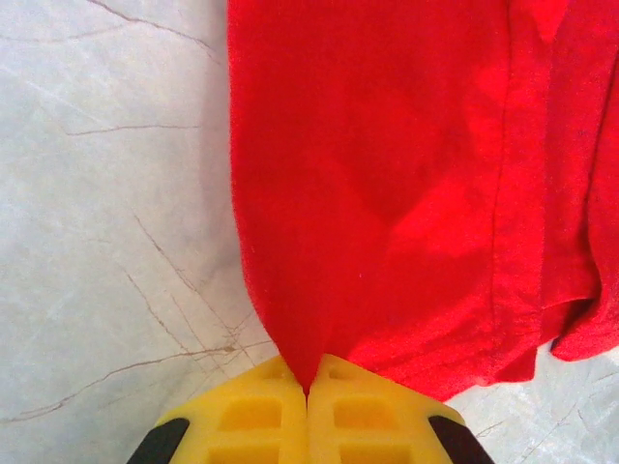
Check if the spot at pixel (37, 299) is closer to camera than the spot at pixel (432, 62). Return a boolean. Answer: True
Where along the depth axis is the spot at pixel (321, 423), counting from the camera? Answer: 6.2 cm
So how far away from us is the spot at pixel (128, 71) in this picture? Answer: 7.1 cm
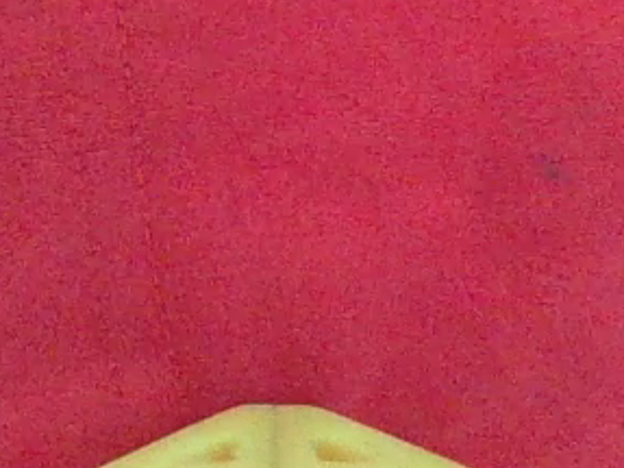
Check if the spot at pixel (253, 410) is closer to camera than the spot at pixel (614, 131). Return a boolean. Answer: True
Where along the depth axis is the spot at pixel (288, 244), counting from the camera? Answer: 10.5 cm
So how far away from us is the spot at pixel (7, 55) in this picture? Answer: 9.4 cm
